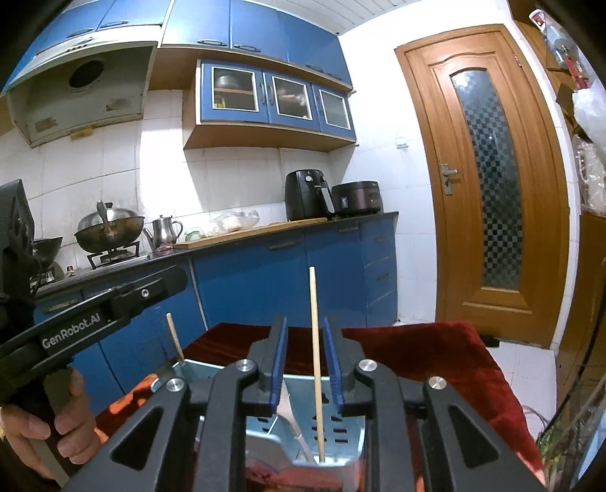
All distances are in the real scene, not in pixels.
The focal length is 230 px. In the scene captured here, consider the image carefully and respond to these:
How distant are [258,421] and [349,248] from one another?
1.01 meters

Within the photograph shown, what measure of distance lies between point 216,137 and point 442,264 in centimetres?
146.3

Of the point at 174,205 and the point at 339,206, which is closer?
the point at 174,205

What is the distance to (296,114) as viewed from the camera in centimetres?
111.1

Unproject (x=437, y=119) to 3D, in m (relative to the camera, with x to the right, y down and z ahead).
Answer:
(0.782, -0.843, 1.000)

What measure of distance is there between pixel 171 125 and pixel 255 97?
0.49m

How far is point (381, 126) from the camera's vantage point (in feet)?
4.23

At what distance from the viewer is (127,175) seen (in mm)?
858

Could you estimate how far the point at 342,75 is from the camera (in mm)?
1226

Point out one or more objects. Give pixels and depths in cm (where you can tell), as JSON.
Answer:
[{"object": "chopstick", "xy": [316, 360]}, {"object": "utensil holder", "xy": [341, 428], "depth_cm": 17.3}]

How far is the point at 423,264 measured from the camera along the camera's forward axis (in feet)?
4.41

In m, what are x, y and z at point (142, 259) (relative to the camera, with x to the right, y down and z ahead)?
(-0.487, -0.012, 0.583)

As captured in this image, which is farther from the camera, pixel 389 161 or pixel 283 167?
pixel 283 167

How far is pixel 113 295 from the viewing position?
78mm

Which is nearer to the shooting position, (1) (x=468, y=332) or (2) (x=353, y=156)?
(1) (x=468, y=332)

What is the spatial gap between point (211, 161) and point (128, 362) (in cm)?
108.0

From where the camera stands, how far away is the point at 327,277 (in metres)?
1.06

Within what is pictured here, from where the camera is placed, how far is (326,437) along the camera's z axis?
0.596 feet
